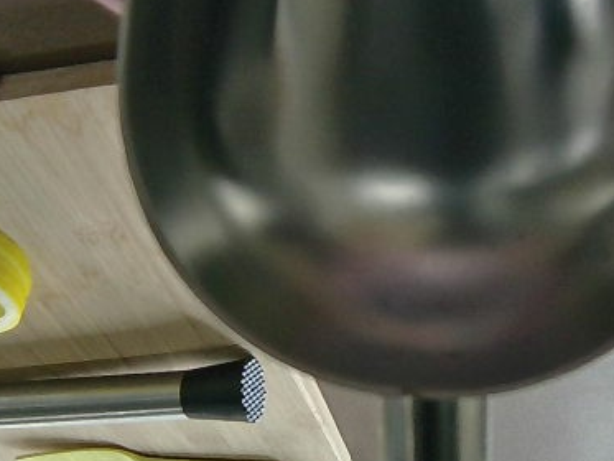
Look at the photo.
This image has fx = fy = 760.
Checking the point at 129,252 against the point at 428,71, the farther from the camera turns out to be the point at 129,252.
Checking the point at 153,346 against the point at 358,145, the farther from the camera turns out to be the point at 153,346.
Checking the point at 441,451 against the point at 96,288, the farther from the camera turns out to be the point at 96,288.
The photo places the point at 389,407 at a depth of 10.8cm.
